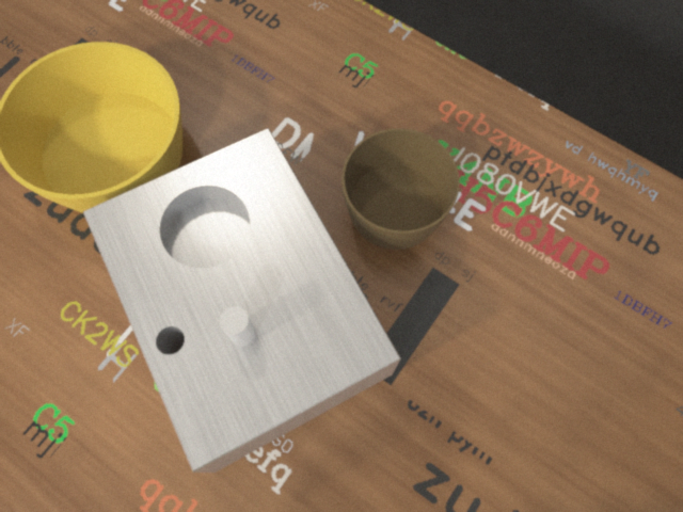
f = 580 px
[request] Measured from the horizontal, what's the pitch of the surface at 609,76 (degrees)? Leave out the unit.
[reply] 90
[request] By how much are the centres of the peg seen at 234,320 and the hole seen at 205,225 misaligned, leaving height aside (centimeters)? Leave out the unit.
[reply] 5.1
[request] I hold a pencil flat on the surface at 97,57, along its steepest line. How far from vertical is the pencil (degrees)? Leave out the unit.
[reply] 10
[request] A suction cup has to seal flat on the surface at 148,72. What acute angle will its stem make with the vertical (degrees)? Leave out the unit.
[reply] 80
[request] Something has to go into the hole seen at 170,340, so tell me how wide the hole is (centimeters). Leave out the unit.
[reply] 1.2
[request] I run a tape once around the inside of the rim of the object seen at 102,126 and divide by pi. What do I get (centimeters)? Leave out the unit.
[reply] 8.3
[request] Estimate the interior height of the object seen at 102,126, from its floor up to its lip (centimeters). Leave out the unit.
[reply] 3.1
